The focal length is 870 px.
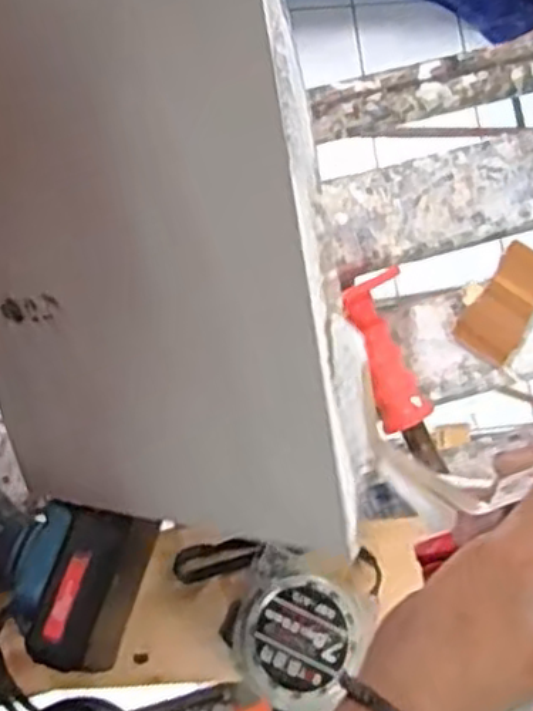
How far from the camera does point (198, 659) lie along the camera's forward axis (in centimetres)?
51.7

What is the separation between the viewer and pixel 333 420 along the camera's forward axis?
339 millimetres

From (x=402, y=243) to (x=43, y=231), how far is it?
0.952ft

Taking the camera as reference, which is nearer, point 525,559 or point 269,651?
point 525,559

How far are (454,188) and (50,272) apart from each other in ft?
1.053

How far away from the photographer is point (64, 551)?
451 millimetres

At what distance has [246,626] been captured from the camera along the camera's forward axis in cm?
48.7

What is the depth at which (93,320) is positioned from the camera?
0.378 m

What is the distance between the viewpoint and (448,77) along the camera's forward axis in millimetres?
596

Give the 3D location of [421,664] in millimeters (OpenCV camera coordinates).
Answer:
(56, 109, 341)

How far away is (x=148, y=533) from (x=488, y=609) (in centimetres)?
23.5

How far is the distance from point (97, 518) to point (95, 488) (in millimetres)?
29

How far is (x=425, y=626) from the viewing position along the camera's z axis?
1.131ft

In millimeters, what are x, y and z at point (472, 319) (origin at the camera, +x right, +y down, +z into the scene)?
(135, -25, 576)

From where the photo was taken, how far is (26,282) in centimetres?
38.0

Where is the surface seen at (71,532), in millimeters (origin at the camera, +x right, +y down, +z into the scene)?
(-97, 86, 452)

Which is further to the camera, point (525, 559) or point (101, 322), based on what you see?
point (101, 322)

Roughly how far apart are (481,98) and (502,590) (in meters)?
0.385

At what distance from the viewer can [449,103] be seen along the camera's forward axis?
0.604 m

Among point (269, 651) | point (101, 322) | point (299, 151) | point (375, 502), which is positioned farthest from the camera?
point (375, 502)

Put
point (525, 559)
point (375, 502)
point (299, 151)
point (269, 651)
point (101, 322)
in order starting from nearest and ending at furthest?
point (299, 151) → point (525, 559) → point (101, 322) → point (269, 651) → point (375, 502)

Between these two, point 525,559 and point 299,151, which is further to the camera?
point 525,559
